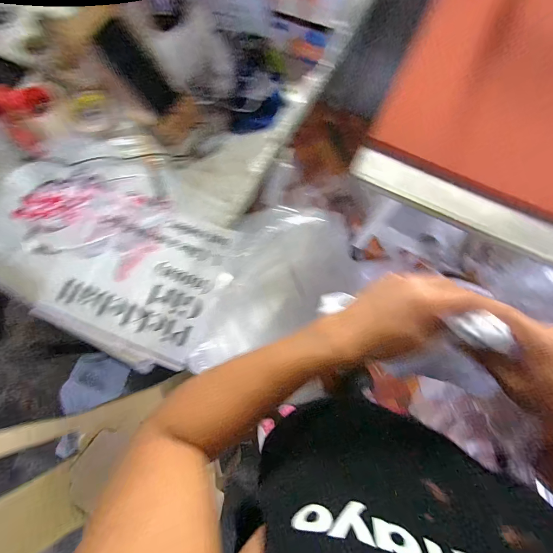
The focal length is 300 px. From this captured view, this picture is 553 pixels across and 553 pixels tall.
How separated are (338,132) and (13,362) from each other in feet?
5.722

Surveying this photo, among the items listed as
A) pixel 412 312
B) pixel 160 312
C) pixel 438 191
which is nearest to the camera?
pixel 412 312

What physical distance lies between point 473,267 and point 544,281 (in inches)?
7.84

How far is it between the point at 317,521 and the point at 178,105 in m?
0.730

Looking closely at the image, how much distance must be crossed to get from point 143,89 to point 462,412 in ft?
5.078

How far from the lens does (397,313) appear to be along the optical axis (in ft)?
0.852

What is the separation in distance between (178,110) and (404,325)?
0.642 meters

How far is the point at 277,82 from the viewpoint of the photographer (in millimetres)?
684

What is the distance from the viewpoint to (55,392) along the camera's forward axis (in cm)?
136.0

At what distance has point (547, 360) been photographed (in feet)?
0.889

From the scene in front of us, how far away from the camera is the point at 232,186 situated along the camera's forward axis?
66.1 cm

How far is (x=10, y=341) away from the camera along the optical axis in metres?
1.266

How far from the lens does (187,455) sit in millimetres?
254

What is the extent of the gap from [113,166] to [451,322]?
2.367 feet

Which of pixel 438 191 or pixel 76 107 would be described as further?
pixel 76 107

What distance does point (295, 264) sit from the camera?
875mm

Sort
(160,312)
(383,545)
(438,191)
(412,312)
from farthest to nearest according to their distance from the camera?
(160,312)
(438,191)
(412,312)
(383,545)

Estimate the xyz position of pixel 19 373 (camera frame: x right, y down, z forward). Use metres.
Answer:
(-1.070, 0.402, 1.253)

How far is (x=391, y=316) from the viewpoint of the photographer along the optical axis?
261mm

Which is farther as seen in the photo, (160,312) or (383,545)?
(160,312)

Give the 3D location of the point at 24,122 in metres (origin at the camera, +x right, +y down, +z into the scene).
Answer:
(-0.561, -0.342, 0.671)

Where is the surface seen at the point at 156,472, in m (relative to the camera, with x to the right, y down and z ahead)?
(-0.094, 0.154, 0.236)

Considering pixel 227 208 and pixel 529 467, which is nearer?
pixel 227 208
